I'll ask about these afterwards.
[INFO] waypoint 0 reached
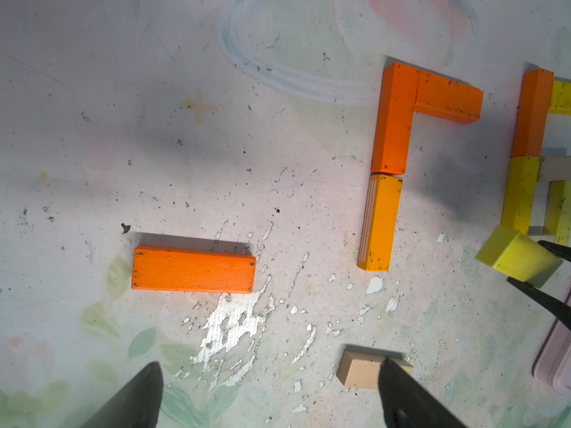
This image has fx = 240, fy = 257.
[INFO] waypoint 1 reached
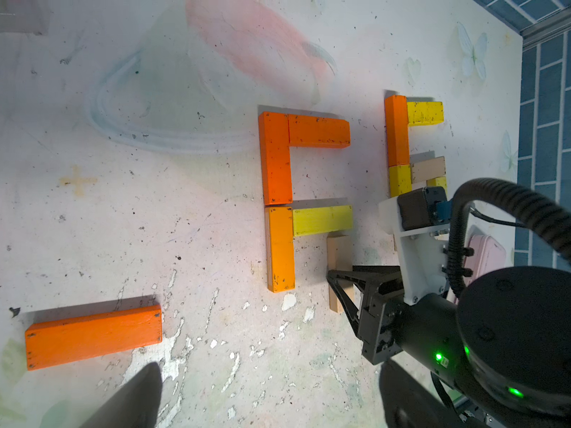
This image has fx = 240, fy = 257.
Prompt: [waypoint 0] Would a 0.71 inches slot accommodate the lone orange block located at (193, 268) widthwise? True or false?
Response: False.

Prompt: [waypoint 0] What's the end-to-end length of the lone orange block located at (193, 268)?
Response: 3.5 inches.

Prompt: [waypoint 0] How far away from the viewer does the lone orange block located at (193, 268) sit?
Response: 7.1 inches.

